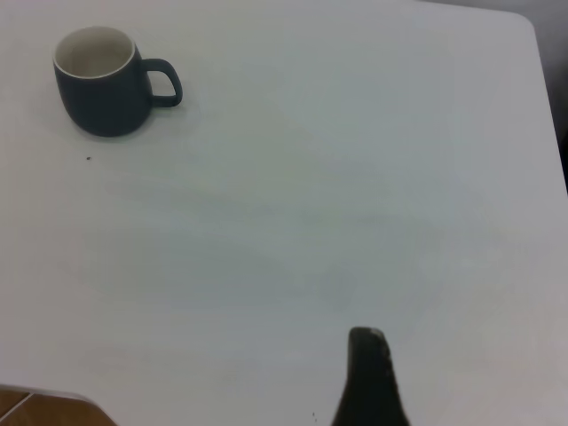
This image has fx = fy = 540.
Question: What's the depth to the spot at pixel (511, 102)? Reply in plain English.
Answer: From the lens, the spot at pixel (511, 102) is about 25.8 inches away.

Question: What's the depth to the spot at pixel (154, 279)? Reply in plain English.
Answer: From the lens, the spot at pixel (154, 279) is about 20.4 inches away.

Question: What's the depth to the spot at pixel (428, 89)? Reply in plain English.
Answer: From the lens, the spot at pixel (428, 89) is about 26.0 inches away.

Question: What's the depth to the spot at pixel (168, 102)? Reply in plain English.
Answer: From the lens, the spot at pixel (168, 102) is about 24.3 inches away.

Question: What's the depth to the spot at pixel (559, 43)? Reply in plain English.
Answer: From the lens, the spot at pixel (559, 43) is about 31.0 inches away.

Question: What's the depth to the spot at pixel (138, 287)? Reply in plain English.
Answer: From the lens, the spot at pixel (138, 287) is about 20.3 inches away.

